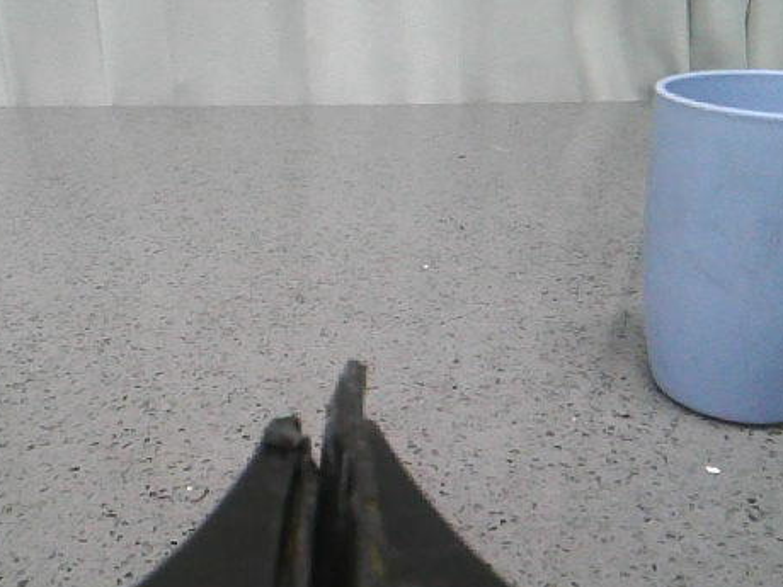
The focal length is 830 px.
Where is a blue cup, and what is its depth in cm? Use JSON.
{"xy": [760, 215], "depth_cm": 24.4}
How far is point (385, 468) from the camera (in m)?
0.101
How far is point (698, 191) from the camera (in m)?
0.253
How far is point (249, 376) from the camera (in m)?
0.314
